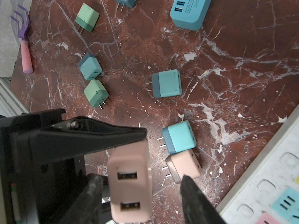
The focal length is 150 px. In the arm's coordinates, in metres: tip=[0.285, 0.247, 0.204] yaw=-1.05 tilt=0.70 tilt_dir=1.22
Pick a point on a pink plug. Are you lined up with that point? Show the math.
Pink plug: pixel (129, 184)
Going straight down, the gripper lands at: (137, 182)
Gap right in the picture: about -0.004 m
Gap up in the picture: about -0.001 m
Picture right, in the arm's axes = (cos(yaw), sin(yaw)) = (cos(-1.05), sin(-1.05)) = (0.498, -0.867)
Picture up, in the arm's axes = (-sin(yaw), cos(yaw)) = (0.867, 0.498)
Move = gap right * picture right + gap up * picture up = -0.004 * (0.498, -0.867) + (-0.001) * (0.867, 0.498) = (-0.003, 0.003) m
Goal = tip + move = (0.285, 0.247) + (-0.003, 0.003) = (0.282, 0.250) m
Length of the move = sqrt((-0.003)^2 + 0.003^2) = 0.004 m
Lined up (within 0.02 m)? 0.004 < 0.02, so yes
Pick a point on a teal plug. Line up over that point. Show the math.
Teal plug: pixel (180, 138)
Going straight down, the gripper lands at: (137, 182)
Gap right in the picture: about -0.014 m (as if seen from straight overhead; perspective puts the point's pixel right of the landing spot)
Gap up in the picture: about -0.008 m (as if seen from straight overhead; perspective puts the point's pixel above the landing spot)
Picture right, in the arm's axes = (cos(yaw), sin(yaw)) = (cos(-1.05), sin(-1.05)) = (0.498, -0.867)
Picture up, in the arm's axes = (-sin(yaw), cos(yaw)) = (0.867, 0.498)
Move = gap right * picture right + gap up * picture up = -0.014 * (0.498, -0.867) + (-0.008) * (0.867, 0.498) = (-0.014, 0.008) m
Goal = tip + move = (0.285, 0.247) + (-0.014, 0.008) = (0.271, 0.255) m
Length of the move = sqrt((-0.014)^2 + 0.008^2) = 0.016 m
Lined up already (within 0.02 m)? 0.016 < 0.02, so yes
